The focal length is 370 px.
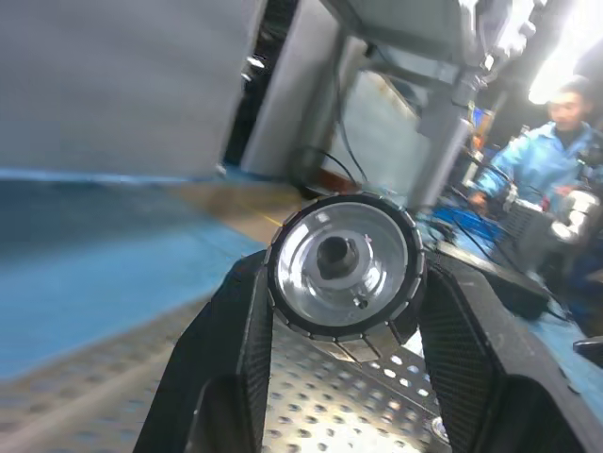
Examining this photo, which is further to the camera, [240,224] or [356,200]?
[240,224]

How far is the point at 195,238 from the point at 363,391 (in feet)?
0.893

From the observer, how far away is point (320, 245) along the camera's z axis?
98 millimetres

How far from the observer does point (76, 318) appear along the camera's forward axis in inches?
9.82

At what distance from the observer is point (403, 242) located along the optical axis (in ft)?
0.299

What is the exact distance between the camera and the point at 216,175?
77.9 cm

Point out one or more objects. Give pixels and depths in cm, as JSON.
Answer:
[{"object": "metal roller", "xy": [341, 262], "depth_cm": 9.2}]

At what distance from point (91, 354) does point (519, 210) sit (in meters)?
0.958

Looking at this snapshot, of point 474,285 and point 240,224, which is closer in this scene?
point 474,285

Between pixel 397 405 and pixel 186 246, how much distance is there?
0.912 ft

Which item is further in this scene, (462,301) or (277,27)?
(277,27)

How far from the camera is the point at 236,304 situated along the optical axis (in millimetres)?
75

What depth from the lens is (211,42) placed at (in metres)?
0.573

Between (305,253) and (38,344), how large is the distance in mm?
204

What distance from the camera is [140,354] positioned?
226 mm

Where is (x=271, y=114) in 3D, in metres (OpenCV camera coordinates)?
(-0.066, -0.259, 0.849)

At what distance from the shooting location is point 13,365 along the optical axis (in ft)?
0.648

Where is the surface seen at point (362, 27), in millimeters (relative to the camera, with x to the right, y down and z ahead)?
(145, -467, 857)
